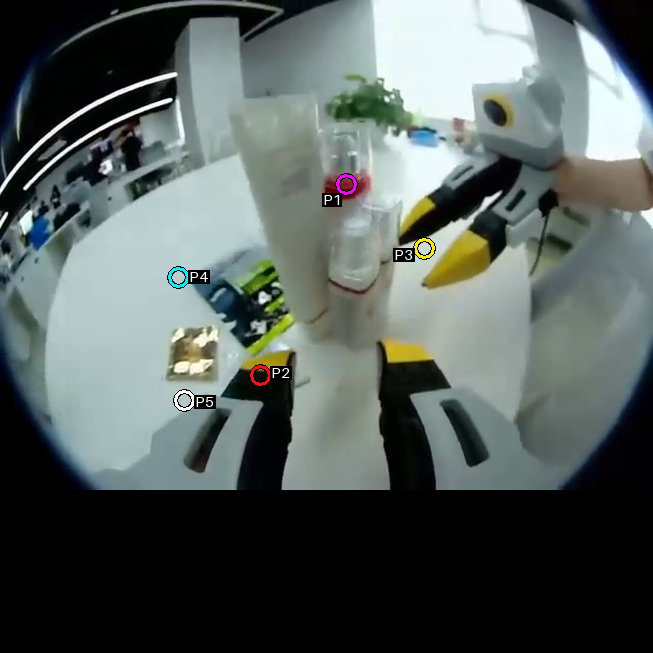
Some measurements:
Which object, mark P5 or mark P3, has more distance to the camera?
mark P3
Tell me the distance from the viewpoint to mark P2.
around 3.0 inches
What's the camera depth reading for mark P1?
around 5.5 inches
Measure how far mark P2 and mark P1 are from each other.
around 4.8 inches
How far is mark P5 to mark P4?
around 7.5 inches
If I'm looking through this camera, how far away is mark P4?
around 10.3 inches
